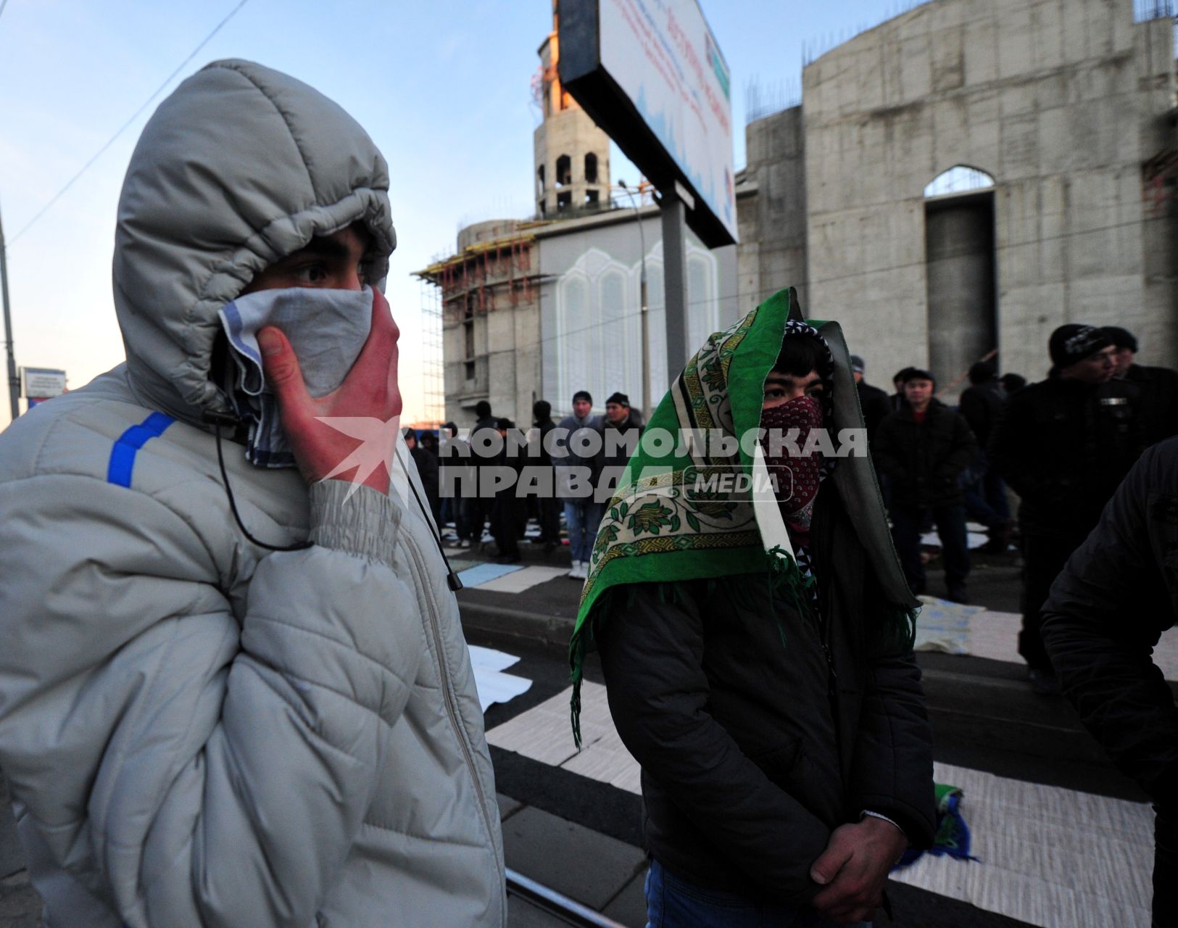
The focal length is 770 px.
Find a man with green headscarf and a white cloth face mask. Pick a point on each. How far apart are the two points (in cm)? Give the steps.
Man with green headscarf: at (763, 639), depth: about 96.8 cm
White cloth face mask: at (314, 350), depth: about 70.2 cm
Difference in the image plane: about 57.2 cm
Depth difference = 96.8 - 70.2 = 26.6 cm
Total distance = sqrt(difference in the image plane^2 + depth difference^2) = sqrt(57.2^2 + 26.6^2) = 63.1 cm
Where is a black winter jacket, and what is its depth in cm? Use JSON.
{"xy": [767, 718], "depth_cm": 96.4}
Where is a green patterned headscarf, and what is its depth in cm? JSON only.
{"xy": [728, 520], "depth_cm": 97.7}
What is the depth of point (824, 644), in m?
1.030
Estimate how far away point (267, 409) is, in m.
0.689
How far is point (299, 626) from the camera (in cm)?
61.3
